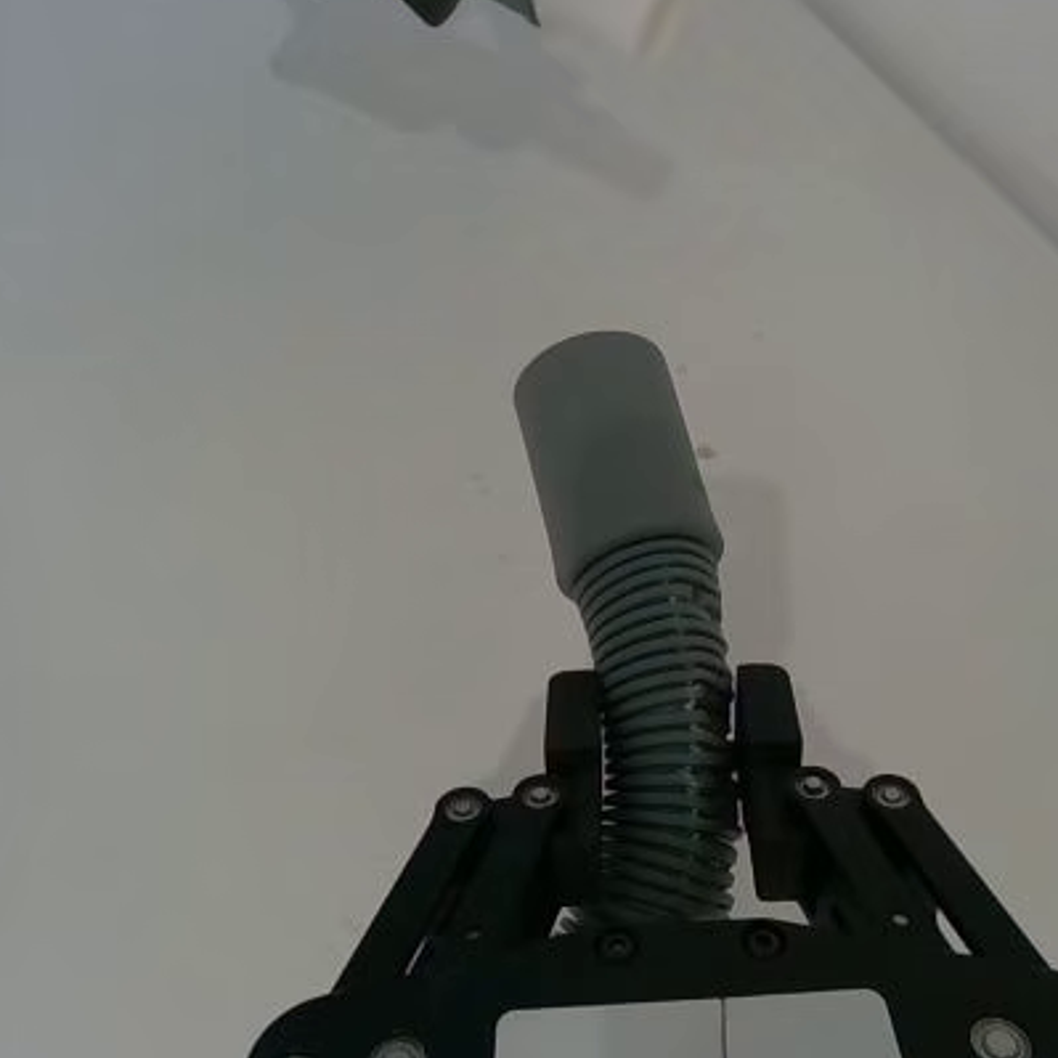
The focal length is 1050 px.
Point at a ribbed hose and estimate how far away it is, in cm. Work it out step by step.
Location: (645, 597)
Edges: (606, 731), (728, 728)
Size in pixels = sqrt((728 - 606)**2 + (731 - 728)**2) = 122 px
Physical size ~ 1.9 cm
Distance = focal length * physical size / size in pixels = 1050 * 1.9 / 122 = 16.4 cm
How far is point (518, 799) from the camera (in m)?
0.153
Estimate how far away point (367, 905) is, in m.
0.219
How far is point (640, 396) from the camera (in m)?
0.179
